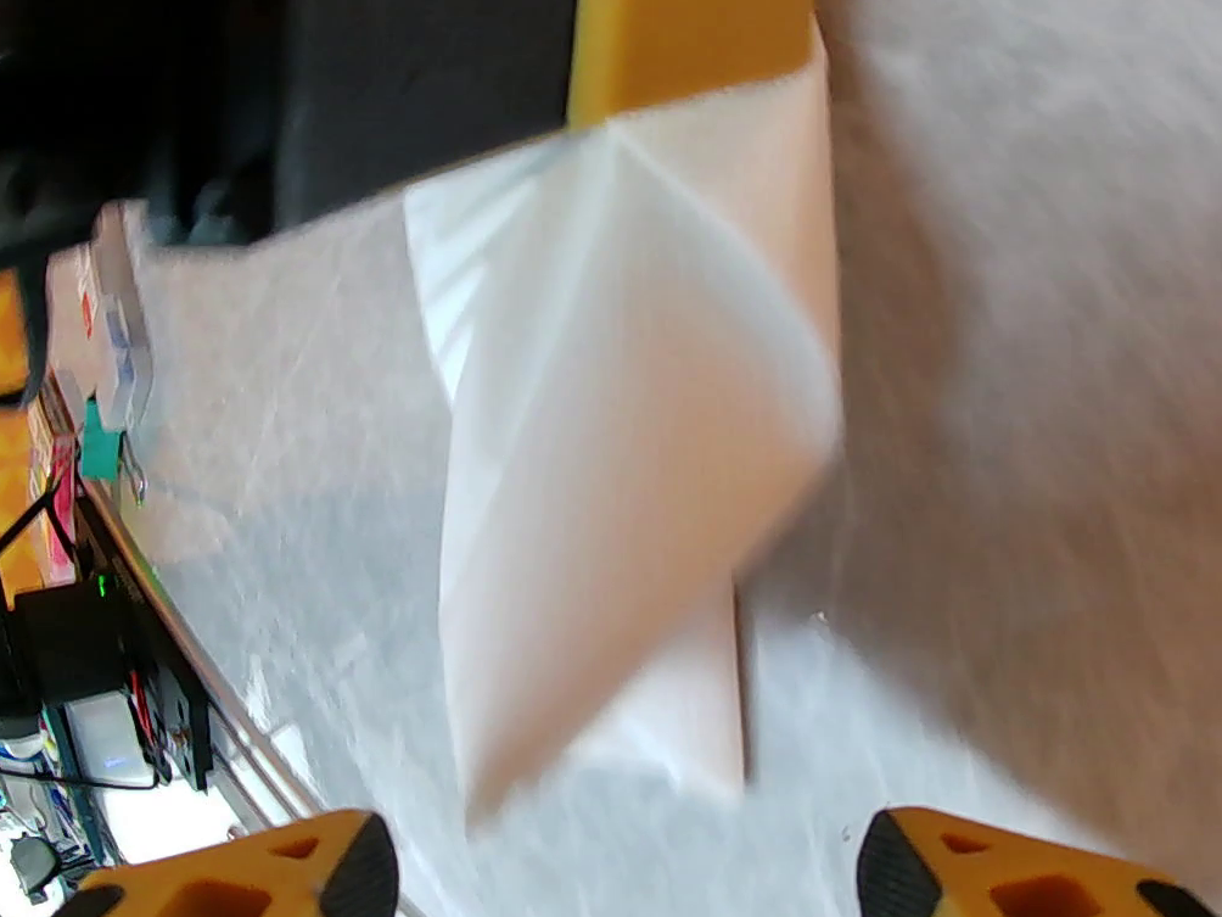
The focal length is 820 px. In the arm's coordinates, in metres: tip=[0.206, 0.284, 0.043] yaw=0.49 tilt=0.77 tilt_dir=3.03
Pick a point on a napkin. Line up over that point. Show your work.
Napkin: at (629, 284)
Going straight down, the gripper lands at: (787, 713)
Error right in the picture ≈ -0.016 m
Error up in the picture ≈ 0.066 m
Picture right, in the arm's axes = (cos(yaw), sin(yaw)) = (cos(0.49), sin(0.49)) = (0.882, 0.471)
Picture up, in the arm's axes = (-sin(yaw), cos(yaw)) = (-0.471, 0.882)
Move = error right × picture right + error up × picture up = -0.016 × (0.882, 0.471) + 0.066 × (-0.471, 0.882) = (-0.045, 0.051) m
New position = tip + move = (0.206, 0.284) + (-0.045, 0.051) = (0.161, 0.335) m
Length of the move = √((-0.045)² + 0.051²) = 0.068 m
Lined up already (within 0.02 m)? 0.068 ≥ 0.02, so no
